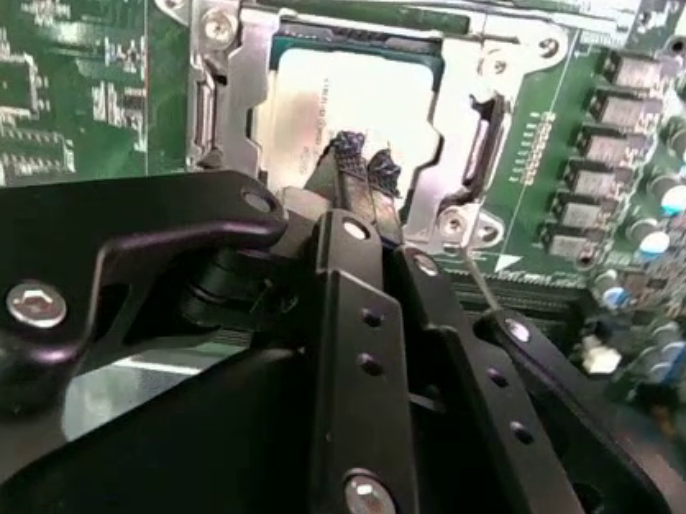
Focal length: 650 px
[request] How do the cpu at pixel <319, 102> and pixel <417, 388> compare, which is closer to the camera?
[reply] pixel <417, 388>
[request] How do pixel <627, 365> and pixel <309, 130> compare, which is closer to the camera?
[reply] pixel <309, 130>
[request] Check whether the distance from the camera to pixel <68, 78> is below 75 millimetres. Yes or no?
[reply] no
[request] what depth is pixel <10, 4> at
I need it in mm. Leave out the unit.
[reply] 156
